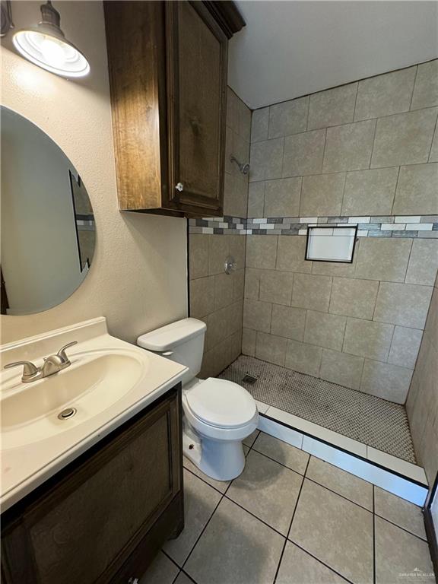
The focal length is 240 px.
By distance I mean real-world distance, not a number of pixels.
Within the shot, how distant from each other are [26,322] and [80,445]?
54 centimetres

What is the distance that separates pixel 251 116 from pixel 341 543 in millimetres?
2716

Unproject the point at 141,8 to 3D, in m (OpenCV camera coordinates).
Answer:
(-0.27, -0.98, 0.83)

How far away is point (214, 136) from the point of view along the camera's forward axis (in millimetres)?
1155

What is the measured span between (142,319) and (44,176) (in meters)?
0.76

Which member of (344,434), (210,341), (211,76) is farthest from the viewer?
(210,341)

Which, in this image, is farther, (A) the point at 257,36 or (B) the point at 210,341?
(B) the point at 210,341

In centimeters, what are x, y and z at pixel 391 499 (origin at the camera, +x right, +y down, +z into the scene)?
(89, 107, 124)

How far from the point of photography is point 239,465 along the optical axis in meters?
1.34

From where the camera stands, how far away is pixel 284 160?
1.91m

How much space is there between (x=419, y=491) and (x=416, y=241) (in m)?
1.41

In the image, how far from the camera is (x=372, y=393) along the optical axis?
6.18 ft

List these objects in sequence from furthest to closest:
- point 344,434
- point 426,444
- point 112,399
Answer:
point 344,434
point 426,444
point 112,399

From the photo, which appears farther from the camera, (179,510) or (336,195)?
(336,195)

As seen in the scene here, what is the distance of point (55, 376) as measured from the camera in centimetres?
83

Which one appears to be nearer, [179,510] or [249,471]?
[179,510]

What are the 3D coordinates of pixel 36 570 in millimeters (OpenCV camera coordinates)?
(-412, 629, 542)

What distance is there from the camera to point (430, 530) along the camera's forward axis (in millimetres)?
1076

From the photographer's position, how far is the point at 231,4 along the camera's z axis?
1041mm

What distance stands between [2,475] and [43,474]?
0.07 m

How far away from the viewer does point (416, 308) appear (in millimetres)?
1639

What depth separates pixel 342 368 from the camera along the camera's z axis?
196cm

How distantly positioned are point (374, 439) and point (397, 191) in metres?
1.59
